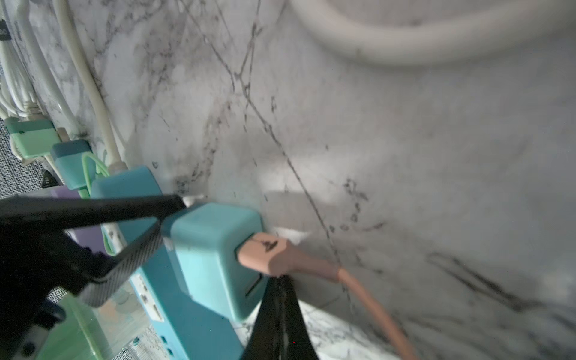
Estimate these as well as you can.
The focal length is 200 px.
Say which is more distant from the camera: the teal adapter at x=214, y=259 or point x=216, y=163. Point x=216, y=163.
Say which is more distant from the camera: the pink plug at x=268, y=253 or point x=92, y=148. Point x=92, y=148.
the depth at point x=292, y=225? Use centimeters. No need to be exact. 8cm.
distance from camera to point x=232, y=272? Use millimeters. 76mm.
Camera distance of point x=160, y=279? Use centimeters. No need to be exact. 11cm.
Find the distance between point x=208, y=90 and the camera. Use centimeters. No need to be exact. 8cm.
